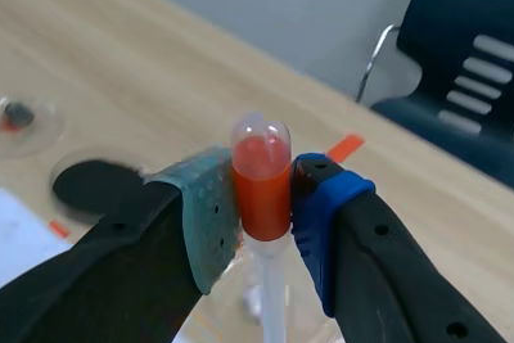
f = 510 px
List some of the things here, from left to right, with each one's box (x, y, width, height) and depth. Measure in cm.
1. small black object: [3, 101, 32, 27], 46.8 cm
2. small black object: [51, 159, 92, 65], 43.2 cm
3. shiny blue object: [292, 153, 83, 164], 10.4 cm
4. orange tape strip: [326, 134, 39, 29], 56.5 cm

